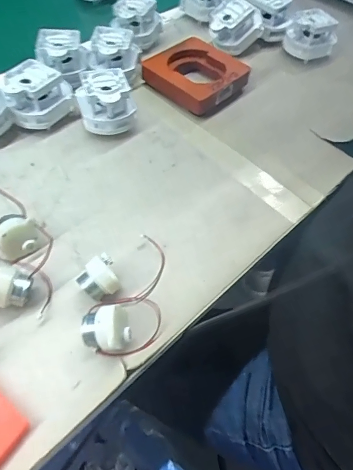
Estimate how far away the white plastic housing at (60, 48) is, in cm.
41.2
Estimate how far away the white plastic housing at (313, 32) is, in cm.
50.4
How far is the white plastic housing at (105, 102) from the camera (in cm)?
38.8
